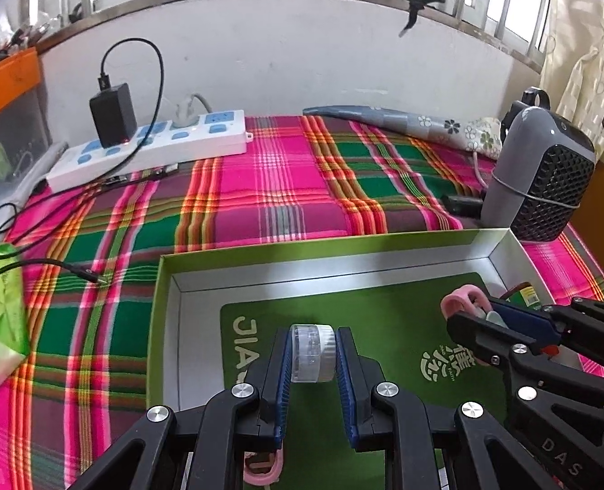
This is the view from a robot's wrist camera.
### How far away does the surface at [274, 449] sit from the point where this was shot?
6.3 cm

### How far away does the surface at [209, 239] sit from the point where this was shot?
18.8 cm

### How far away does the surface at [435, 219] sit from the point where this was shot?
21.5 cm

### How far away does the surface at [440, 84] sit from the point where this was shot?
46.6 cm

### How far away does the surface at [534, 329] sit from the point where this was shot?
10.1 cm

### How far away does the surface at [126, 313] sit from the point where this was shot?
14.6 cm

